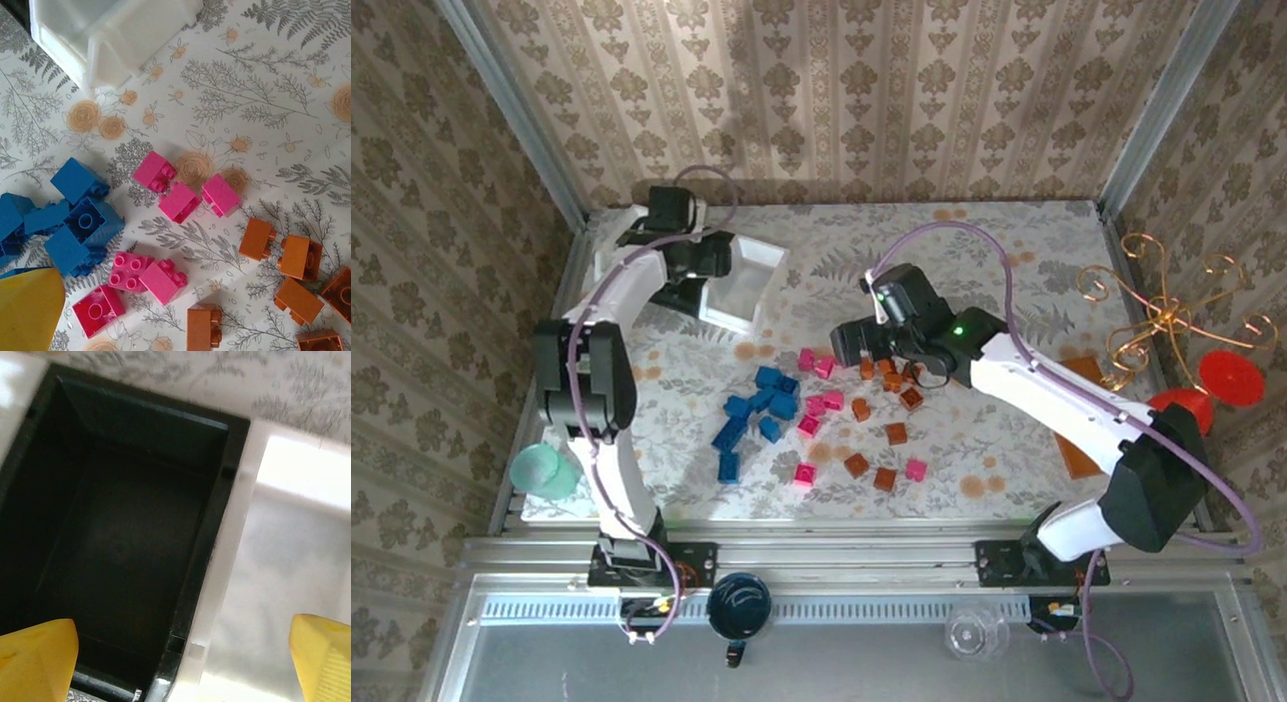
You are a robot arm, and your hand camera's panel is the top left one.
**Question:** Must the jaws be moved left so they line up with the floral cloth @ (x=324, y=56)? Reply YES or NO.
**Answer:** NO

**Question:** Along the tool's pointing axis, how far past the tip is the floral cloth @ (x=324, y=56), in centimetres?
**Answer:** About 26 centimetres

